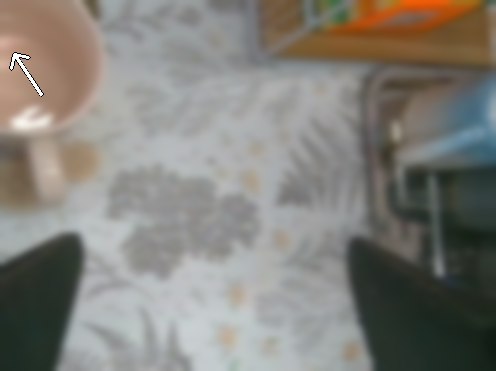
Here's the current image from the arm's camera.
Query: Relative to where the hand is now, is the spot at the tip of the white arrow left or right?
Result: left
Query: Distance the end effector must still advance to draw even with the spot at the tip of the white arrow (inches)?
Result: 7.2
